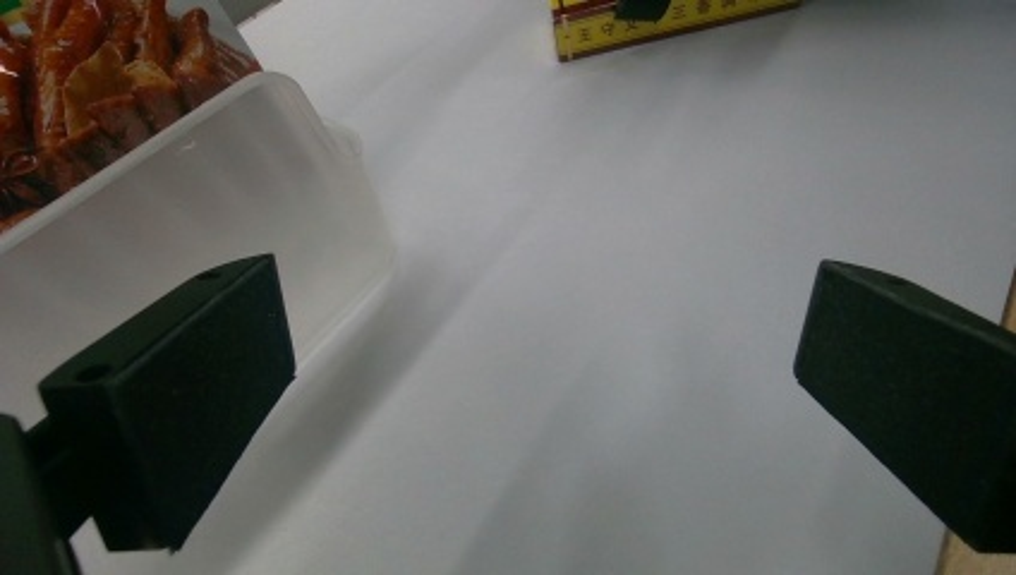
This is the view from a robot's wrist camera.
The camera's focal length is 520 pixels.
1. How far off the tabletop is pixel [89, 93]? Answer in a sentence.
Pixel [89, 93] is 7.9 centimeters above the tabletop.
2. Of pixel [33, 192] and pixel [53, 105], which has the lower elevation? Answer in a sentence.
The one that's lower is pixel [33, 192].
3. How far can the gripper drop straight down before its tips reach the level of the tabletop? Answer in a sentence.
The fingertips are 5.0 centimeters off the tabletop.
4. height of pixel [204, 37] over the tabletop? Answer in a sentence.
Relative to the tabletop, the height of pixel [204, 37] is 8.0 centimeters.
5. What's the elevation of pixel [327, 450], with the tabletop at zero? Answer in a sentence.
Measured up from the tabletop, pixel [327, 450] is at 0.0 centimeters.
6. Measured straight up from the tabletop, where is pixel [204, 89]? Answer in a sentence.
Pixel [204, 89] is 6.5 centimeters above the tabletop.
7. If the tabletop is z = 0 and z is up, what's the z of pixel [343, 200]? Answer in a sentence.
Pixel [343, 200] is 4.2 centimeters above the tabletop.
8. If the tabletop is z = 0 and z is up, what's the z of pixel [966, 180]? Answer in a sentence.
Measured up from the tabletop, pixel [966, 180] is at 0.0 centimeters.
